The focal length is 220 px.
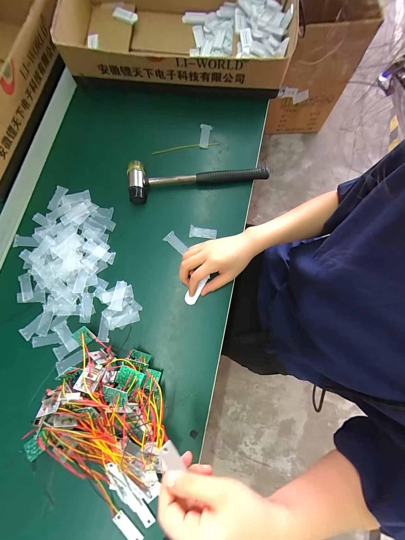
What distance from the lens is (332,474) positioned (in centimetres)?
26.4

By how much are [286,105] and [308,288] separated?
1.216 metres

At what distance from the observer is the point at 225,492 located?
0.672ft

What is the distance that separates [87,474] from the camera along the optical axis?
0.290m

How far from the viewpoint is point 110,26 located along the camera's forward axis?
0.495 metres

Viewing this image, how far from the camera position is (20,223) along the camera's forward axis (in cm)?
39.3

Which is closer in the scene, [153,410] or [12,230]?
[153,410]

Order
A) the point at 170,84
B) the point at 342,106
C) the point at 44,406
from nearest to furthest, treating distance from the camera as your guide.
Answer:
the point at 44,406 → the point at 170,84 → the point at 342,106

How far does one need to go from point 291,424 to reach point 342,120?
161.8 cm

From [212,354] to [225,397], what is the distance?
2.686 feet

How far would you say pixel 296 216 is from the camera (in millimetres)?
369

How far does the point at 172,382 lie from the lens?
342mm

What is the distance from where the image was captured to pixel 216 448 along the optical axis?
968mm

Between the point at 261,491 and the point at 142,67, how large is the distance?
57.53 inches

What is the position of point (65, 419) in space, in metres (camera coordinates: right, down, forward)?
(-0.175, 0.192, 0.276)

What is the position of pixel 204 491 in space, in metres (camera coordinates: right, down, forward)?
(0.002, 0.207, 0.201)

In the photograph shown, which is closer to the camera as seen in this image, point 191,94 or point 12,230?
point 12,230

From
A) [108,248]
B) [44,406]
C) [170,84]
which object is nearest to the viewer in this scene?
[44,406]

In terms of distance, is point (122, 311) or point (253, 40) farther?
point (253, 40)

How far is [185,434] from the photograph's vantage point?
0.322m

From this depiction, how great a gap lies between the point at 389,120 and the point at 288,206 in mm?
756

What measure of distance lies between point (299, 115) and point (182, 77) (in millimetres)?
1070

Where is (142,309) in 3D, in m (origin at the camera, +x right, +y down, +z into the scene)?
(-0.100, 0.066, 0.356)
